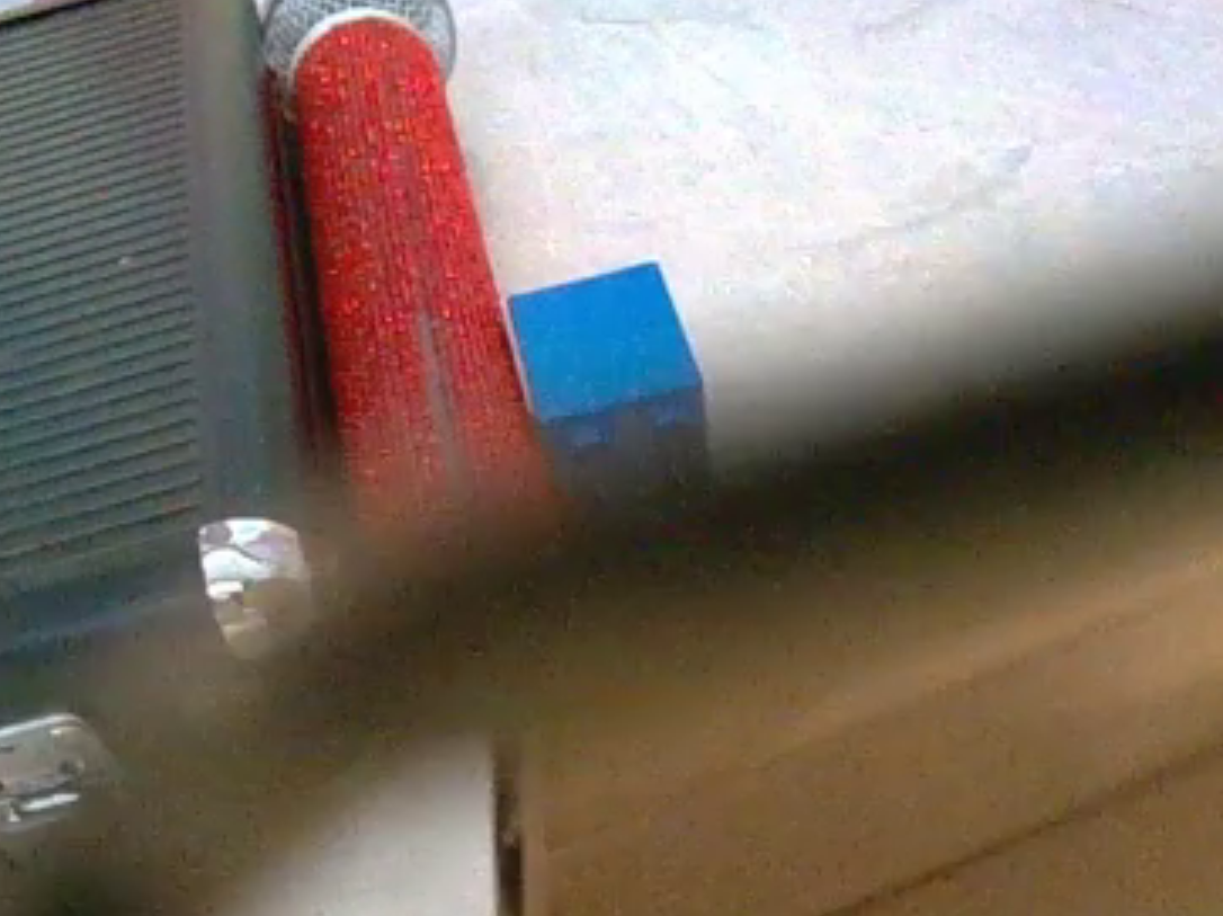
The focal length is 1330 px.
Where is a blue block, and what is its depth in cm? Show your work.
Position in the image: (603, 346)
Opposite edges: (533, 404), (694, 365)
Size in the image = sqrt((694 - 533)**2 + (404 - 365)**2) = 166 px
Real size ~ 3.1 cm
Depth = focal length * real size / size in the image = 1330 * 3.1 / 166 = 24.8 cm
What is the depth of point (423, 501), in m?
0.232
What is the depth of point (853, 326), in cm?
29.5
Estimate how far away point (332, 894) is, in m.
0.233
